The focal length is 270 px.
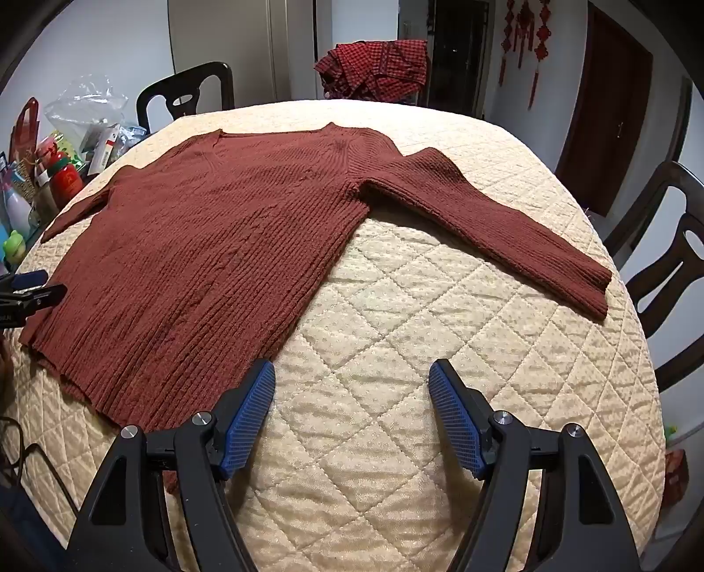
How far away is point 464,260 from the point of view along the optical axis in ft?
0.53

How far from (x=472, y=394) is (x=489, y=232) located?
130mm

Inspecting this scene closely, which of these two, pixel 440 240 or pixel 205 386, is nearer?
pixel 205 386

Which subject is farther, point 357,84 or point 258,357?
point 357,84

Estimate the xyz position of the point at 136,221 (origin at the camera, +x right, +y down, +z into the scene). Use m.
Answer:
(-0.200, -0.069, 0.188)

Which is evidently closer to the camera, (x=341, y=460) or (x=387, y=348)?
(x=341, y=460)

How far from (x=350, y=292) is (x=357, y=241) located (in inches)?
1.64

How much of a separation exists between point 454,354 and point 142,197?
1.077 ft

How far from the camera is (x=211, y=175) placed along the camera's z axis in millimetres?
235

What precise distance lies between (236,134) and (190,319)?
1.114ft

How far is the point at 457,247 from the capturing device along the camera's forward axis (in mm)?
169

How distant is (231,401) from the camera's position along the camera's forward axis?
81 mm

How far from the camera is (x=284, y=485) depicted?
0.274ft

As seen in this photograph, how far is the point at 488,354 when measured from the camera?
4.72 inches

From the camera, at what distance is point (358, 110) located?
421 millimetres

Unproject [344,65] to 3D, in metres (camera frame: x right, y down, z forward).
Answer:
(-0.022, -0.888, 0.763)

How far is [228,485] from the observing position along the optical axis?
0.266 ft

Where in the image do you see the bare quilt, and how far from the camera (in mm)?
(418, 352), 122 mm
